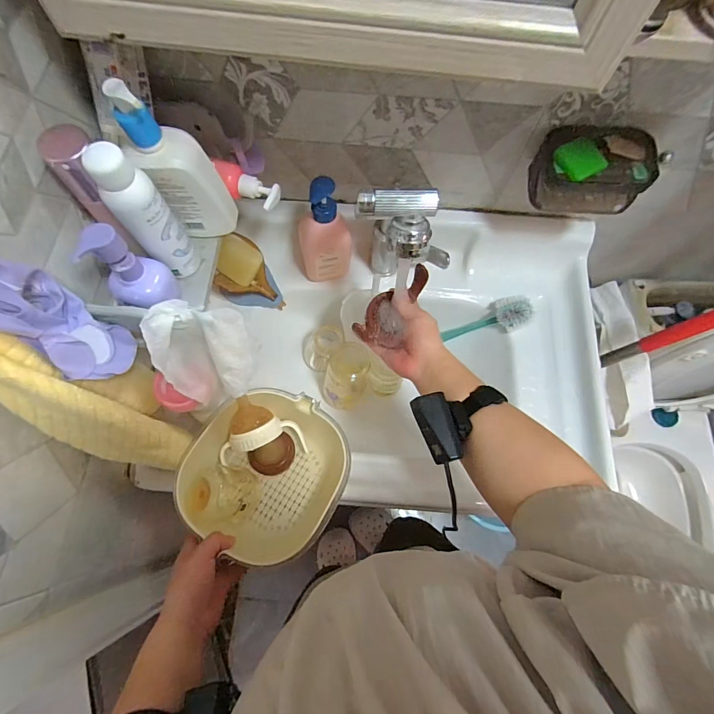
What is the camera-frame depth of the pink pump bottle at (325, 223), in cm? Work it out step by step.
Edges: (314, 178), (335, 280)
Actual span across the line of sight ~ 16.1 cm
Span in pixels = sqrt((335 - 314)**2 + (280 - 178)**2) = 104 px
Focal length ~ 370 px
Depth = focal length * actual span / span in pixels = 370 * 16.1 / 104 = 57.3 cm
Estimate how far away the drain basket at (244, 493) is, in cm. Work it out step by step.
Edges: (323, 410), (227, 554)
Actual span across the line of sight ~ 23.1 cm
Span in pixels = sqrt((323 - 227)**2 + (554 - 410)**2) = 173 px
Depth = focal length * actual span / span in pixels = 370 * 23.1 / 173 = 49.4 cm
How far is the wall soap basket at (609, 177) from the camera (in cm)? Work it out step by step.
Edges: (527, 169), (659, 169)
Actual span across the line of sight ~ 17.4 cm
Span in pixels = 659 - 527 = 132 px
Depth = focal length * actual span / span in pixels = 370 * 17.4 / 132 = 48.8 cm
